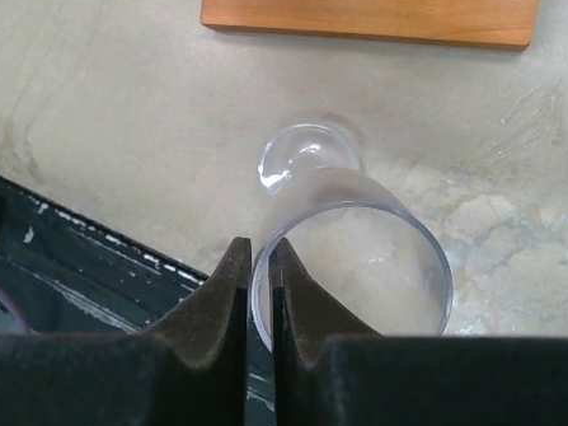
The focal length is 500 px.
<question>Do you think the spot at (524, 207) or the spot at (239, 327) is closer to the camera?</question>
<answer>spot at (239, 327)</answer>
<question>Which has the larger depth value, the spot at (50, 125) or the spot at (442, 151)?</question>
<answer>spot at (50, 125)</answer>
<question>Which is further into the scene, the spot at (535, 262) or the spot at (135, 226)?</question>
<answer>spot at (135, 226)</answer>
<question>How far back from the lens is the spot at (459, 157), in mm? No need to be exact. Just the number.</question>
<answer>323</answer>
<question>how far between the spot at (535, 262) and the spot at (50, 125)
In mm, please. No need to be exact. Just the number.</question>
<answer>384</answer>
